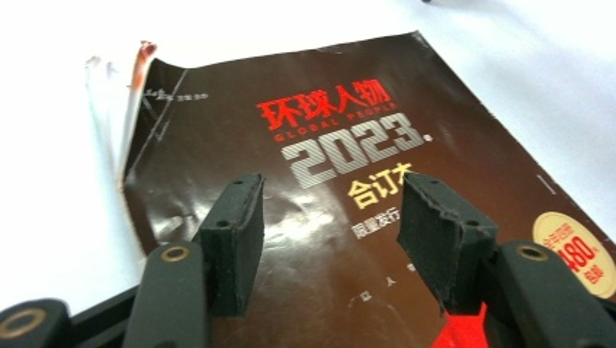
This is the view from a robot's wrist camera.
Depth estimate for the flat magazine located at (313,180), please. Answer in millimetres. Tell me briefly. Answer: That's 142 mm.
How far away from the viewer does the spot at pixel (26,35) sit, in millimetres? Tell me briefly. Answer: Around 150 mm.
How far apart, point to point, are the spot at pixel (305,208) and the flat magazine located at (313,180), in millimetres? Tell me briefly. Answer: About 14 mm apart.
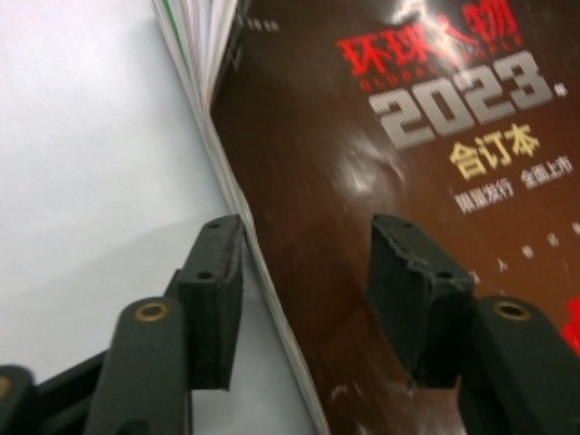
Depth estimate for the magazine located at (437,182), please. Answer in millimetres. Tell me briefly. Answer: That's 132 mm.
How far away from the viewer does the spot at pixel (202,267) sit, in millimetres? Tell me briefly. Answer: Around 73 mm.
How far apart, point to point, are the magazine located at (437,182) and the spot at pixel (202,267), in millimetres? Tell me briefly. Answer: About 91 mm apart.
